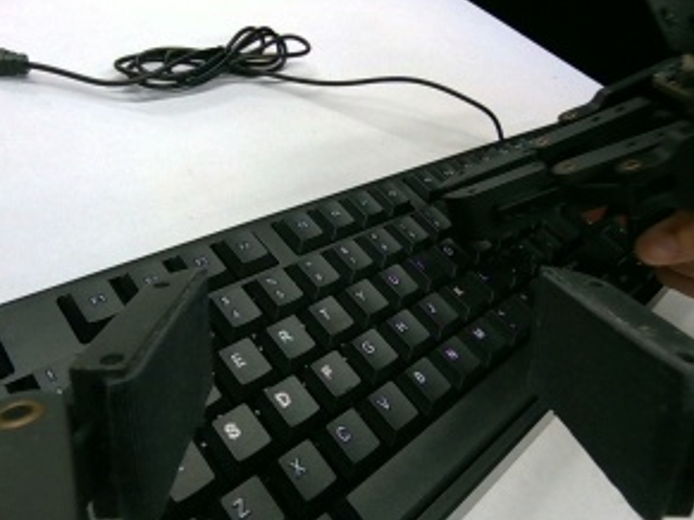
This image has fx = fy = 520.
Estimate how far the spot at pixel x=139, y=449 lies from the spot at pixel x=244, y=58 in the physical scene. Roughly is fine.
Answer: About 302 millimeters.
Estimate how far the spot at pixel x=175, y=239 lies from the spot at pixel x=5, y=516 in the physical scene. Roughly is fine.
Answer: About 177 millimeters.
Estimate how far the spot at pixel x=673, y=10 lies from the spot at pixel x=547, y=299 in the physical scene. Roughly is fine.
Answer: About 178 millimeters.
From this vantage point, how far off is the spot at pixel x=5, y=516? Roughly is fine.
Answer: About 48 millimeters.
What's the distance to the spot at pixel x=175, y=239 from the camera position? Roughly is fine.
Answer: About 218 millimeters.
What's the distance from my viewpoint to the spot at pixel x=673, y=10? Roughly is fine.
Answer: About 206 millimeters.
